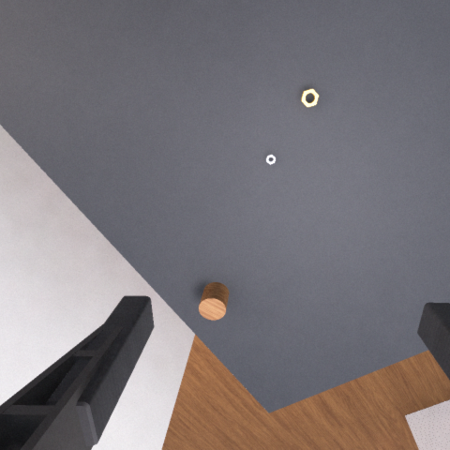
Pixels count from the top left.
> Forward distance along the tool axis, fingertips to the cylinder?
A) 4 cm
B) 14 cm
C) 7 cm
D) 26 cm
D) 26 cm
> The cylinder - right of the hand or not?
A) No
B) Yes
A) No
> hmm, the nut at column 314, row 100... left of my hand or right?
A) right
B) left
A) right
